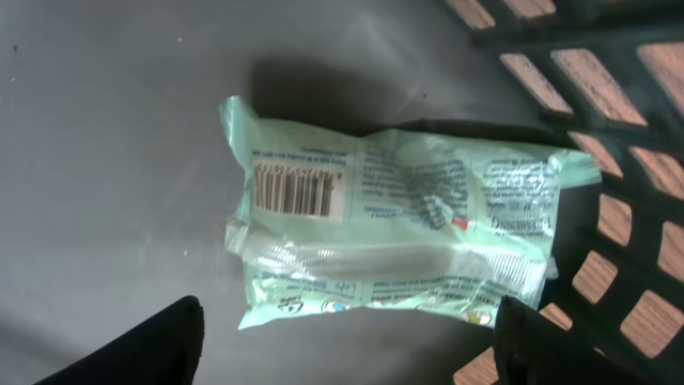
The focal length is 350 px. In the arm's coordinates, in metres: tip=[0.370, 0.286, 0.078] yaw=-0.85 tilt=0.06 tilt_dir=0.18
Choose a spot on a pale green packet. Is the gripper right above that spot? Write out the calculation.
Pale green packet: at (392, 219)
Going straight down, the gripper lands at: (338, 278)
Error right in the picture ~ 0.016 m
Error up in the picture ~ 0.019 m
Picture right, in the arm's axes = (cos(yaw), sin(yaw)) = (cos(-0.85), sin(-0.85)) = (0.660, -0.751)
Picture up, in the arm's axes = (-sin(yaw), cos(yaw)) = (0.751, 0.660)
Move = error right * picture right + error up * picture up = 0.016 * (0.660, -0.751) + 0.019 * (0.751, 0.660) = (0.025, 0.001) m
Target = tip + move = (0.370, 0.286) + (0.025, 0.001) = (0.395, 0.287) m
Distance to move = sqrt(0.025**2 + 0.001**2) = 0.025 m
Lined up (within 0.02 m)? 0.025 >= 0.02, so no
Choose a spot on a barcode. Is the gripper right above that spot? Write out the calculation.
Barcode: at (293, 188)
Going straight down, the gripper lands at: (338, 278)
Error right in the picture ~ -0.013 m
Error up in the picture ~ 0.029 m
Picture right, in the arm's axes = (cos(yaw), sin(yaw)) = (cos(-0.85), sin(-0.85)) = (0.660, -0.751)
Picture up, in the arm's axes = (-sin(yaw), cos(yaw)) = (0.751, 0.660)
Move = error right * picture right + error up * picture up = -0.013 * (0.660, -0.751) + 0.029 * (0.751, 0.660) = (0.013, 0.029) m
Target = tip + move = (0.370, 0.286) + (0.013, 0.029) = (0.383, 0.315) m
Distance to move = sqrt(0.013**2 + 0.029**2) = 0.032 m
Lined up (within 0.02 m)? 0.032 >= 0.02, so no
